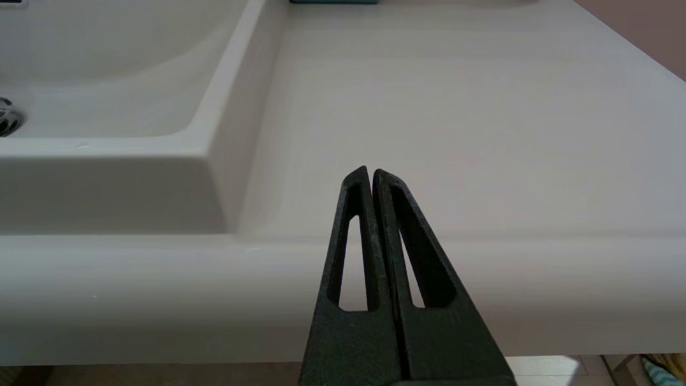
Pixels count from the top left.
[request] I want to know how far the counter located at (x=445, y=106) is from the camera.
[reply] 32.4 cm
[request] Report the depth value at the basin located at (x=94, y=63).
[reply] 45.1 cm
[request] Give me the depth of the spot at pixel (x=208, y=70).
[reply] 40.7 cm
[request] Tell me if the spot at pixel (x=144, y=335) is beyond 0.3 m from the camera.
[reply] No
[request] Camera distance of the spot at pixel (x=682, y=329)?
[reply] 21.3 cm
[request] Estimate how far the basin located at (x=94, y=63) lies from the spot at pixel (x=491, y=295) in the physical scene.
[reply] 47.0 cm
